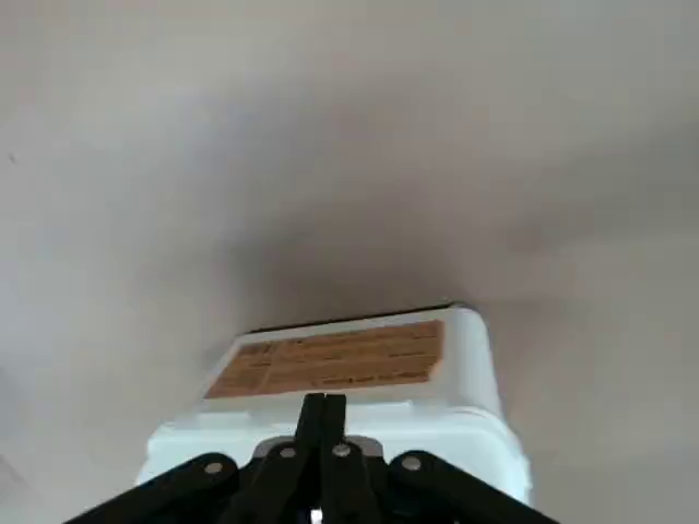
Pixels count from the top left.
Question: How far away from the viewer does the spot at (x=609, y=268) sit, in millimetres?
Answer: 261 millimetres

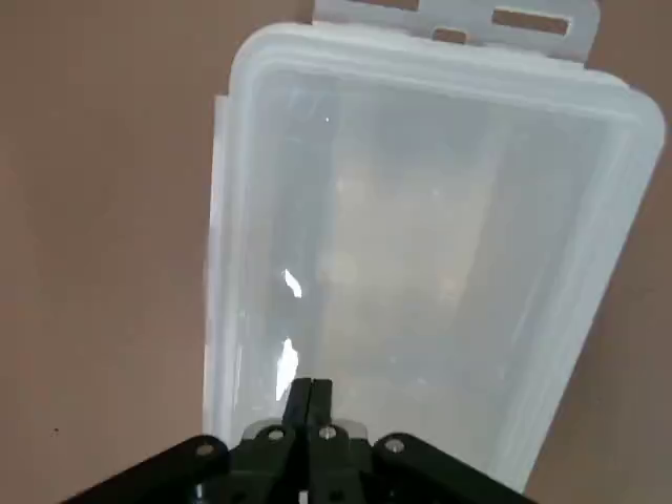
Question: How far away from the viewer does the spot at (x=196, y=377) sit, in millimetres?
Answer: 326 millimetres

